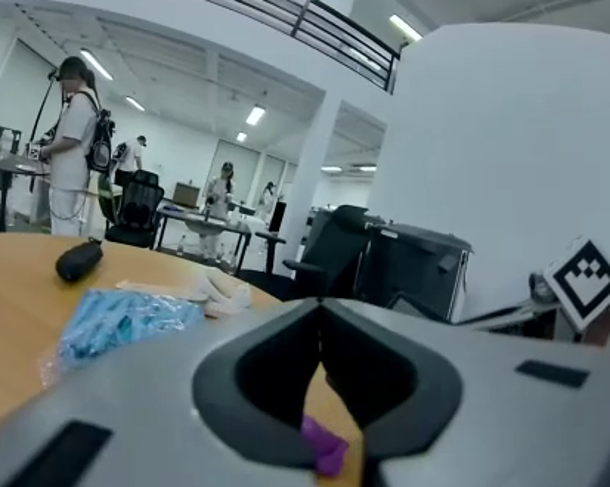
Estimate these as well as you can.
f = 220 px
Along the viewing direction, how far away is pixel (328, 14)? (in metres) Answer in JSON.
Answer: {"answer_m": 1.887}
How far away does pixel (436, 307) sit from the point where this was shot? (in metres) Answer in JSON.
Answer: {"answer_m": 1.161}
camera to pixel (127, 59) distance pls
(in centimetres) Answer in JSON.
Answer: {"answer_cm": 225.1}
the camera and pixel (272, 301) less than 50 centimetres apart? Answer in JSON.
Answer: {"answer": false}
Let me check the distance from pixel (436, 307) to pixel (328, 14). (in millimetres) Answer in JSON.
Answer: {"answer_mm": 3421}
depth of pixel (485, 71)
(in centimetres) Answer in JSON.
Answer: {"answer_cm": 128.7}
